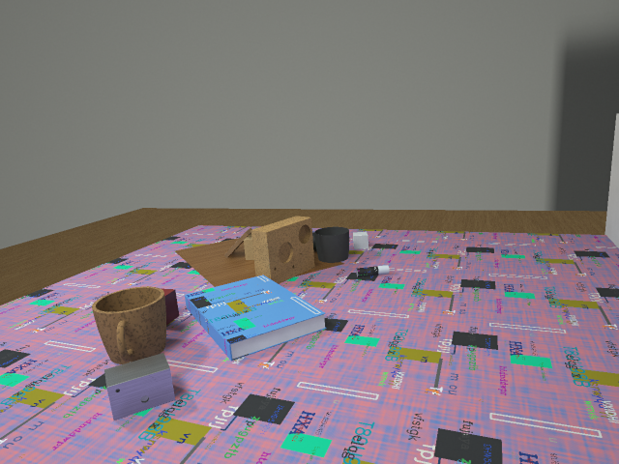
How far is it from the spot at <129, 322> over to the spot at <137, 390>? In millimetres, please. 119 mm
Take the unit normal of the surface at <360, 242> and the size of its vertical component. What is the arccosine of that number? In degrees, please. 90°
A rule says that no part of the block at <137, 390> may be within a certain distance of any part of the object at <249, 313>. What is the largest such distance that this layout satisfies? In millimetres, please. 86 mm
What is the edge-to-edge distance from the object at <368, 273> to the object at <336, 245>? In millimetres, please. 97 mm
